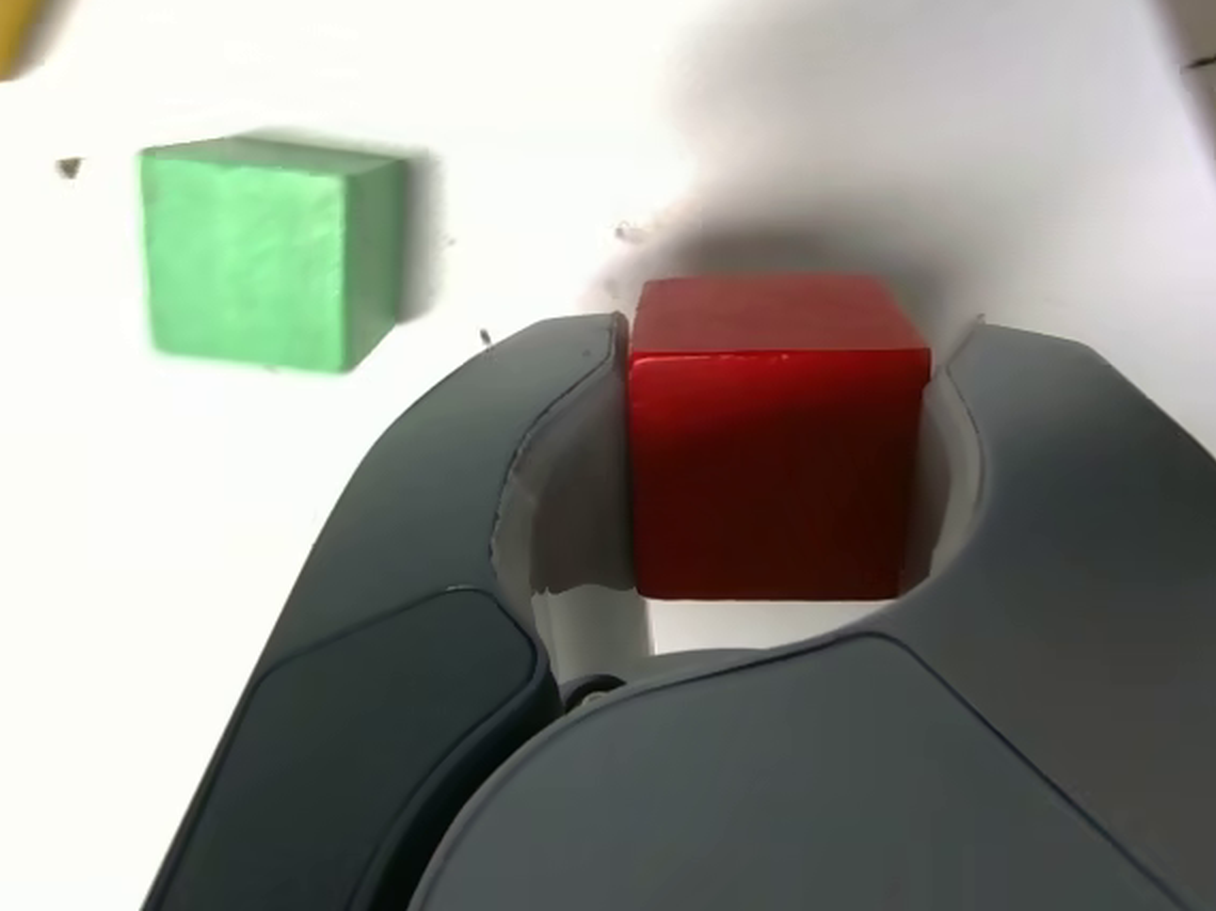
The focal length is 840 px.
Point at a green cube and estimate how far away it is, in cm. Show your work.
Pixel: (276, 240)
Endpoints: (146, 240), (401, 265)
Span in the image = sqrt((401 - 146)**2 + (265 - 240)**2) = 256 px
Real span ~ 5.1 cm
Distance = focal length * real span / span in the image = 840 * 5.1 / 256 = 16.7 cm
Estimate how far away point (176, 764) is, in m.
0.248
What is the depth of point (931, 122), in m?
0.183
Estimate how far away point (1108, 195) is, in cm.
18.8
